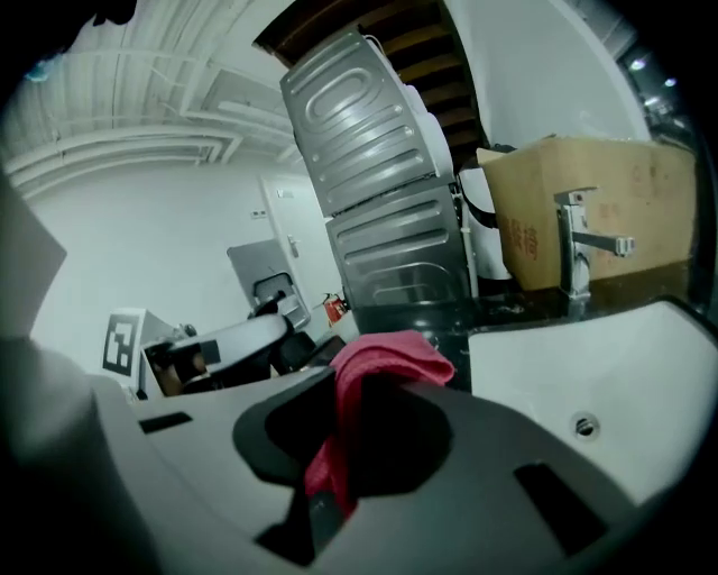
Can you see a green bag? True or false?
false
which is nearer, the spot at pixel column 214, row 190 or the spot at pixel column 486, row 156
The spot at pixel column 486, row 156 is the nearer one.
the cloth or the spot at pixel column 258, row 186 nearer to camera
The cloth, I think.
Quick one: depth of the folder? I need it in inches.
No folder in view, so I can't say.
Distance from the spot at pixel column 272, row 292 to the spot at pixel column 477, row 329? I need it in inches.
Roughly 73.7 in.
